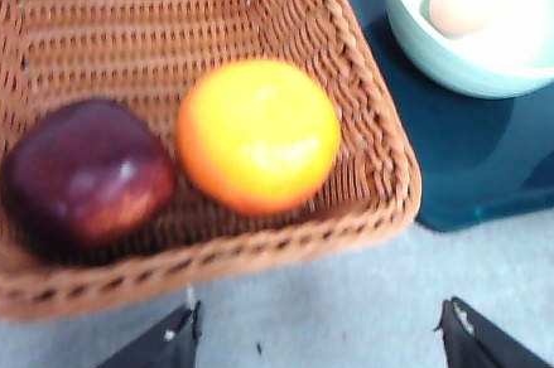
Is the strip of image to the left of the bowl near [545, 32] narrower than the strip to its right?
no
Suppose the right side of the image were blacked out. Would the egg near [467, 3] be hidden?
yes
If a laser pointer held at the orange near [256, 139] put its dot on the egg near [467, 3], in which direction across the image was it shining, left or right?
right
With the gripper at the image centre, which of its sides is less likely to bump the bowl near [545, 32], left or right?
left
Is the egg near [467, 3] less likely than the bowl near [545, 32] to fit entirely within the robot hand?
no
